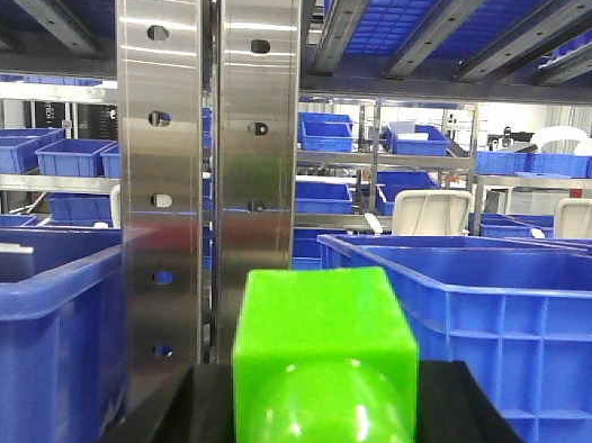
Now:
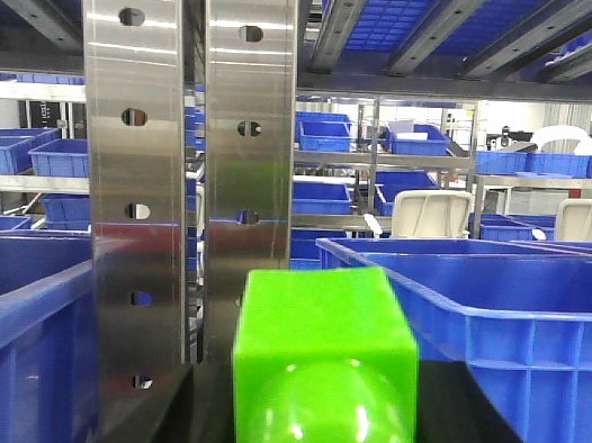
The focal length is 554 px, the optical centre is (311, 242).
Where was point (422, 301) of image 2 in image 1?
[411, 282]
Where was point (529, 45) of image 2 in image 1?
[520, 50]
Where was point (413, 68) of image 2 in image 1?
[410, 71]
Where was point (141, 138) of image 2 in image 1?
[165, 139]
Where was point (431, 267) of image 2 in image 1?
[425, 257]
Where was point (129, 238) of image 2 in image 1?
[154, 224]
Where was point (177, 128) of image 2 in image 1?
[196, 129]
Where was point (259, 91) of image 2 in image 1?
[266, 97]
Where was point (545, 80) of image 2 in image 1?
[537, 82]
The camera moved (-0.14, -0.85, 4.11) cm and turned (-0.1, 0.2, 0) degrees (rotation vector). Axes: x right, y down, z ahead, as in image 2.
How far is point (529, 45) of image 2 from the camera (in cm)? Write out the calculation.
Same point in image 1: (520, 50)
Lens distortion: small
Without the rotation = (520, 50) rotated by (0.1, -0.2, 0) degrees = (518, 49)
Shift in x = 518 − 529 = -11 px
Pixels from centre = 518 − 311 = 207 px
Depth = (focal length × move right − pixels from centre × move ahead) / shift = (554 × (-0.14) − 207 × 4.11) / (-11) = (-77.56 − 850.77) / (-11) = -928.33 / (-11) = 84.4 cm
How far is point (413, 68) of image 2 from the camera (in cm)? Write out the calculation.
Same point in image 1: (410, 71)
Lens distortion: small
Without the rotation = (410, 71) rotated by (0.1, -0.2, 0) degrees = (408, 70)
Shift in x = 408 − 413 = -5 px, too small to triangulate
Estimated depth ≈ 92.3 cm
